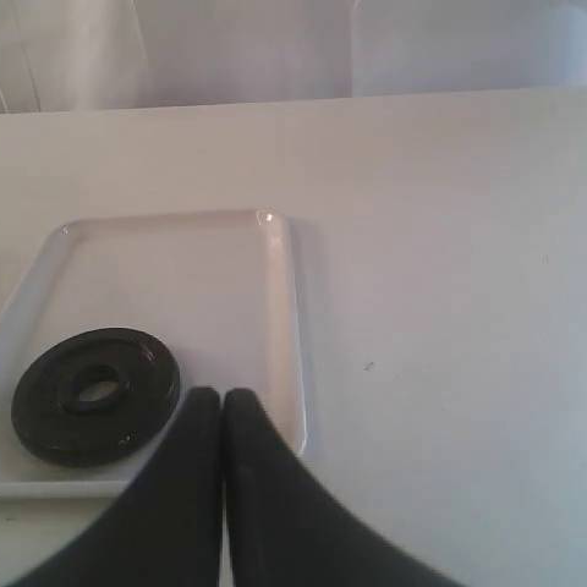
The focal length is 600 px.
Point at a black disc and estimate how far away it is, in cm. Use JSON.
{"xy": [71, 428], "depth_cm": 31.3}
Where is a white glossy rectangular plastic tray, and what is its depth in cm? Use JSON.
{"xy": [204, 281], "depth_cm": 41.4}
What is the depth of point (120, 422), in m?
0.312
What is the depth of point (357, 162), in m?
0.520
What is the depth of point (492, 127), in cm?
54.1
